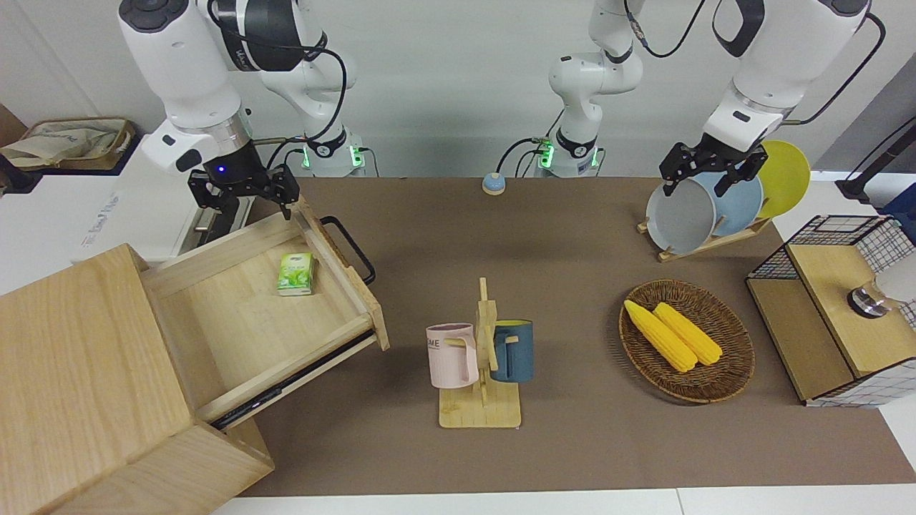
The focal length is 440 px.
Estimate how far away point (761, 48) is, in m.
0.544
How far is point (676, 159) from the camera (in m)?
0.694
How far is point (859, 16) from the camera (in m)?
0.481
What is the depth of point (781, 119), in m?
0.588
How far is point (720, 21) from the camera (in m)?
0.604
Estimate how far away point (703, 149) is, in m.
0.678
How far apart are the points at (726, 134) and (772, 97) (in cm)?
6.6
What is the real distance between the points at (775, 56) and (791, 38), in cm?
2.4
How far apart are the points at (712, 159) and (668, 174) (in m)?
0.066
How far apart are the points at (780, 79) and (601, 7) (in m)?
0.598
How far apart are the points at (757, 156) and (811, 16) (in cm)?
24.4
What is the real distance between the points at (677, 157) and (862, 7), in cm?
26.1
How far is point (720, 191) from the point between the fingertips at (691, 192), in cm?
4.5
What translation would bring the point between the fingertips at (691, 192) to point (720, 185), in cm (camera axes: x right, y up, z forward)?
4.3, 1.1, -1.2
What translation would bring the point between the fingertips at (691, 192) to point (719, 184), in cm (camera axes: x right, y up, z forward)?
4.4, 1.4, -1.0
